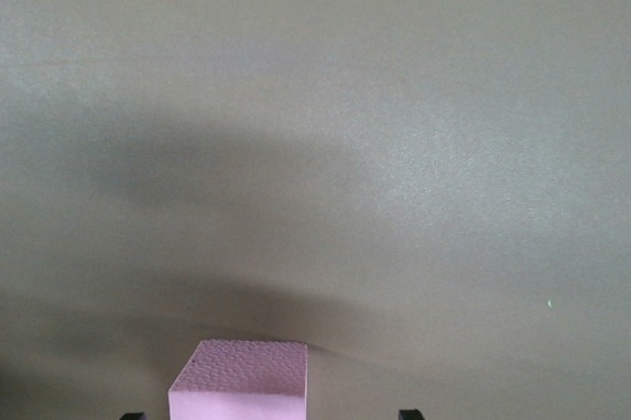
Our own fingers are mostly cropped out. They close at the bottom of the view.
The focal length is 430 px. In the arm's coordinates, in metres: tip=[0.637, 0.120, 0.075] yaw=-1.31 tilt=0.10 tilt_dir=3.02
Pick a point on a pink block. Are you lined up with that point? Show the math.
Pink block: at (239, 391)
Going straight down, the gripper lands at: (279, 380)
Gap right in the image ≈ -0.017 m
Gap up in the image ≈ -0.002 m
Image right, in the arm's axes = (cos(yaw), sin(yaw)) = (cos(-1.31), sin(-1.31)) = (0.258, -0.966)
Image up, in the arm's axes = (-sin(yaw), cos(yaw)) = (0.966, 0.258)
Move = gap right × image right + gap up × image up = -0.017 × (0.258, -0.966) + (-0.002) × (0.966, 0.258) = (-0.006, 0.016) m
Goal = tip + move = (0.637, 0.120) + (-0.006, 0.016) = (0.631, 0.136) m
Distance to move = √((-0.006)² + 0.016²) = 0.017 m
Lined up (within 0.02 m)? 0.017 < 0.02, so yes
